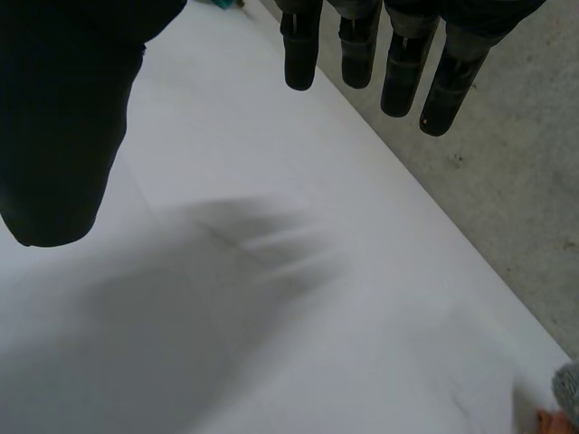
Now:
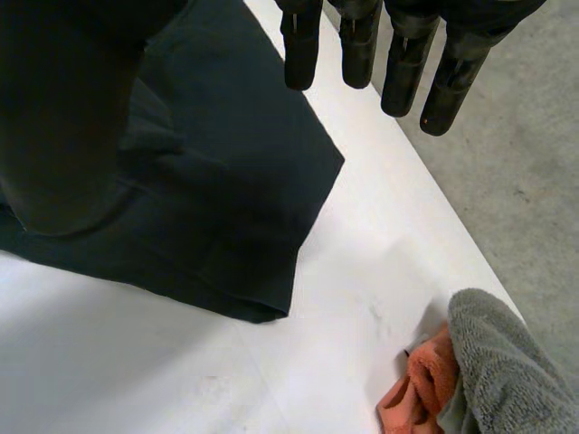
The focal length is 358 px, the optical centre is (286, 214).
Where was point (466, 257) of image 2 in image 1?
[526, 322]
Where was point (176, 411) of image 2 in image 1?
out of view
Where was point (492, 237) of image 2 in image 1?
[548, 297]
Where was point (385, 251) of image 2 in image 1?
[446, 316]
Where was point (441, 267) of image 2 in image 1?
[508, 335]
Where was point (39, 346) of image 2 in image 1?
out of view
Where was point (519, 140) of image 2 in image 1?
[560, 183]
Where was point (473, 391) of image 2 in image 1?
out of view
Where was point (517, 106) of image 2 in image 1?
[550, 147]
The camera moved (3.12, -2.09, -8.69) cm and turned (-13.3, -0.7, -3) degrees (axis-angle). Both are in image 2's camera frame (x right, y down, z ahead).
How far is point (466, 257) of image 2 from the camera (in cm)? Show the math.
Same point in image 1: (526, 322)
Lens distortion: small
With the camera's turn undone = (526, 322) rotated by (13.3, 0.7, 3) degrees = (518, 248)
Parallax in x = 518 - 466 = 52 px
Pixels from centre = 518 - 286 = 232 px
Depth = (focal length * move right - pixels from centre * move ahead) / parallax = (358 * 3.12 - 232 * (-8.69)) / 52 = (1116.96 - (-2016.08)) / 52 = 3133.04 / 52 = 60.3 cm
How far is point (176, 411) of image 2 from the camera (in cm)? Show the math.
Same point in image 1: out of view, so can't triangulate
Depth ~ 21.2 cm
